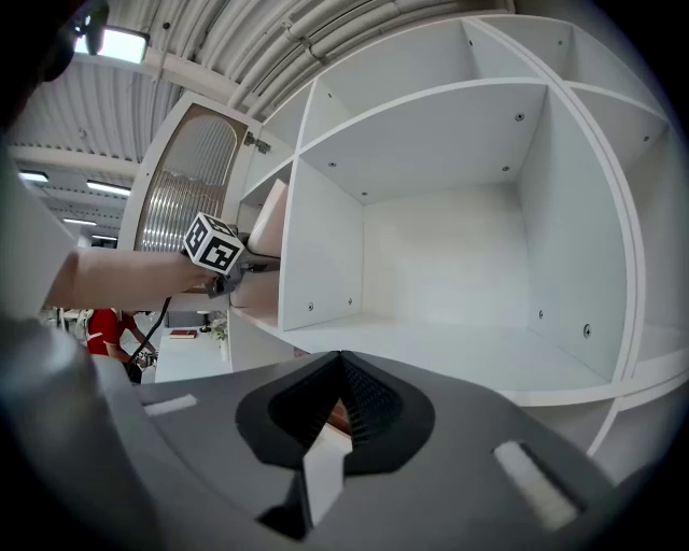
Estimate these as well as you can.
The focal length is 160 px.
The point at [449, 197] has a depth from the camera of 31.3 cm.
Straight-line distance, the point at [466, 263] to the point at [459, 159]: 20.2 cm.
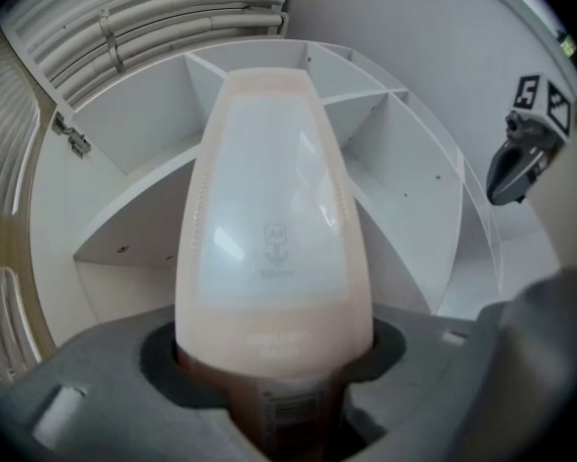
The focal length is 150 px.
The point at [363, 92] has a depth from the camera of 23.6 cm.
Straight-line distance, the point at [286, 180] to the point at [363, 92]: 34.5 cm.
